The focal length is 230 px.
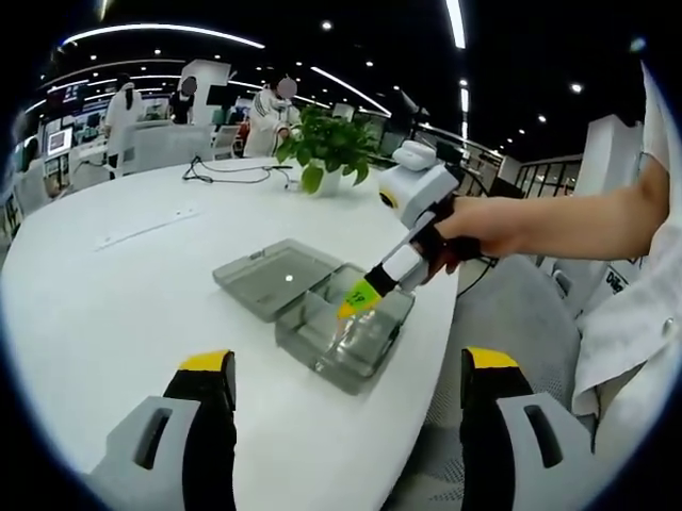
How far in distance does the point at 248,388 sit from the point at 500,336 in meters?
0.31

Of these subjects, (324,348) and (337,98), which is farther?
(337,98)

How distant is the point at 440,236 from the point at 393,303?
15.3cm

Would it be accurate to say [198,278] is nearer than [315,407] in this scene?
No

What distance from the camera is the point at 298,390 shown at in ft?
0.64

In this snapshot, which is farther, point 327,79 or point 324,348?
point 327,79

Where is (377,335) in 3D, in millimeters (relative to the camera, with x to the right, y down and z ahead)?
(44, 110, 287)

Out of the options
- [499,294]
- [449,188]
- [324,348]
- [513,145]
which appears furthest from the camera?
[513,145]

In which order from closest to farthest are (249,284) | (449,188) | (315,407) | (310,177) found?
(315,407)
(449,188)
(249,284)
(310,177)

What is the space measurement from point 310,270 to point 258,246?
0.14 meters

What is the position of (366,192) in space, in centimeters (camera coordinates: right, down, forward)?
(9.5, -28.8, 100.6)

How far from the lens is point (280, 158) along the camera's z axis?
643 millimetres

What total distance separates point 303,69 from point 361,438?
587.7cm

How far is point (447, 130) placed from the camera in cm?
466.7

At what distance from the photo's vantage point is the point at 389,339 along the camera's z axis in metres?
0.23

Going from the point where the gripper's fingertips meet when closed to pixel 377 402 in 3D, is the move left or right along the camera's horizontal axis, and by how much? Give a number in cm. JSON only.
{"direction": "right", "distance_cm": 3.1}

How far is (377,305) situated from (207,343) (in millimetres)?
244

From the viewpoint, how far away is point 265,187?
2.352 feet

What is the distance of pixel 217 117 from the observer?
2.76 meters

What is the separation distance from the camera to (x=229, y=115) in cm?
286.2

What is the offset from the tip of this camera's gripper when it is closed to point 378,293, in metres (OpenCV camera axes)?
(0.028, -0.022, 0.090)

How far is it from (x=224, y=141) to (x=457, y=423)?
3.20m

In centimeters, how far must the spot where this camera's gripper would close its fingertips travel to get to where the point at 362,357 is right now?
15.1

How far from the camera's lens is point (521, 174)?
3.89 metres

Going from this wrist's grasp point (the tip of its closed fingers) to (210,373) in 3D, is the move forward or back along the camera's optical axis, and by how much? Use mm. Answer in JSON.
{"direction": "back", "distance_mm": 48}

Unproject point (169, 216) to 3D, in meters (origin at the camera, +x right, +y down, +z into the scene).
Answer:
(-0.409, -0.088, 0.401)

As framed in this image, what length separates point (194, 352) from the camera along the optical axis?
0.19 meters
